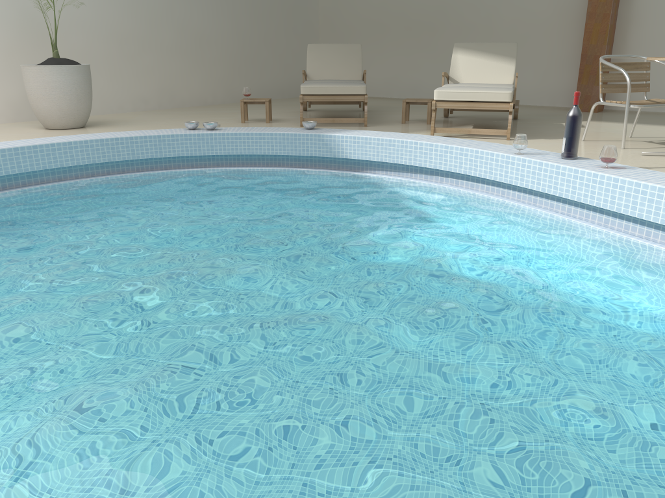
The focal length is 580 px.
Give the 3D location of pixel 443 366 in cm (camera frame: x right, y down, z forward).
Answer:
(38, 40, 197)

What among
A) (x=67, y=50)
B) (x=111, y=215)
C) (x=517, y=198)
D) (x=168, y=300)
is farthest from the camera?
(x=67, y=50)

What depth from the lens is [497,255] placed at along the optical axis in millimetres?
3051

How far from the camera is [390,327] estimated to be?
225 cm

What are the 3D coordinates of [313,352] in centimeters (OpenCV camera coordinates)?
(-7, 37, 207)

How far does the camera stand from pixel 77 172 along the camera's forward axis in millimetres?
4900

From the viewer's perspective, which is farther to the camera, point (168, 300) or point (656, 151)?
point (656, 151)

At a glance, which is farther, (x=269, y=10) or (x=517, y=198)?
(x=269, y=10)

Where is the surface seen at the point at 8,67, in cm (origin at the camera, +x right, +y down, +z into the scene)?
(-364, -204, 646)

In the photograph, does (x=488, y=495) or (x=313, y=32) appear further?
(x=313, y=32)

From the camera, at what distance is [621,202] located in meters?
3.32

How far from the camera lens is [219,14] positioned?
8562 mm

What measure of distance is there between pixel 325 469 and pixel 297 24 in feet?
31.2

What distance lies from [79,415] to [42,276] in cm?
129

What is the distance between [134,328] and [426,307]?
119cm

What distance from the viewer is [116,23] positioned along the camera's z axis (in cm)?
735

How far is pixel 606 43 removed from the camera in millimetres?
7280

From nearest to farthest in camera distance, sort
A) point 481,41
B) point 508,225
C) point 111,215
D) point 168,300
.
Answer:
point 168,300 → point 508,225 → point 111,215 → point 481,41

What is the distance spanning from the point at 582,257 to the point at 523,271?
0.43 metres

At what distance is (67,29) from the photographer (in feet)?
22.6

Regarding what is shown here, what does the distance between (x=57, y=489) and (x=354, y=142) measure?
157 inches

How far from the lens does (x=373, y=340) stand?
7.07 feet

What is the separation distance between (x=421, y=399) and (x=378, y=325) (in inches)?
20.4
